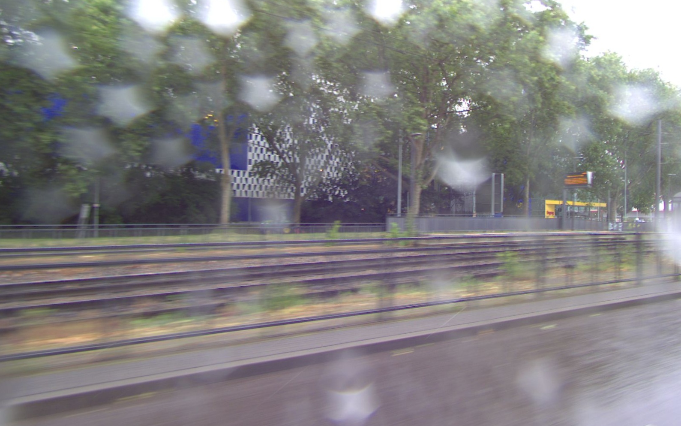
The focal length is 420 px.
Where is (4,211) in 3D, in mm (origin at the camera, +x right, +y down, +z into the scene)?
(-22141, -136, 29668)

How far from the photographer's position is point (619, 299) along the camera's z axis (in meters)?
6.38

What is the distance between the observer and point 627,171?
160 ft

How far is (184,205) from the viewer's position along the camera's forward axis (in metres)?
36.2

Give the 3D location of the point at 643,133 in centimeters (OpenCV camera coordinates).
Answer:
(3638, -919, 4806)

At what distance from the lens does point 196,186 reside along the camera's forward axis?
34.8m

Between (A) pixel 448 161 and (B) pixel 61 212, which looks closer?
(B) pixel 61 212

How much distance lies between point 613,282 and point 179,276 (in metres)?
9.03

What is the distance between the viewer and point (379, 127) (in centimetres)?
2591

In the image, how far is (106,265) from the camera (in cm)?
1190

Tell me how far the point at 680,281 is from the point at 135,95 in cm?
2303

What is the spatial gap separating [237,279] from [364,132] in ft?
63.6

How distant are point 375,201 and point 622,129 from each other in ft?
93.9

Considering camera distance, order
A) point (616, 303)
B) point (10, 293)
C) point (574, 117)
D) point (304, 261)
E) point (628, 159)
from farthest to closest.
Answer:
point (628, 159), point (574, 117), point (304, 261), point (10, 293), point (616, 303)

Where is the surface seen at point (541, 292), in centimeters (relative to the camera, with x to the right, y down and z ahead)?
(312, 119, 634)

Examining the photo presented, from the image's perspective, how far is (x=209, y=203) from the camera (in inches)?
1509

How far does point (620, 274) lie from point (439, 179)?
46.1 m

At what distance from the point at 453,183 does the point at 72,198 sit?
41.5 metres

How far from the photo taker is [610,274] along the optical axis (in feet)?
26.8

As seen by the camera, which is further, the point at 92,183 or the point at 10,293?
the point at 92,183

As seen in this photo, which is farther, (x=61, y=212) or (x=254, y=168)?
(x=254, y=168)

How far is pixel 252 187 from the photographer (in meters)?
54.1

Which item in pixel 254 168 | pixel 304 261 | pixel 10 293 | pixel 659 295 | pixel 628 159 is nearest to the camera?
pixel 659 295
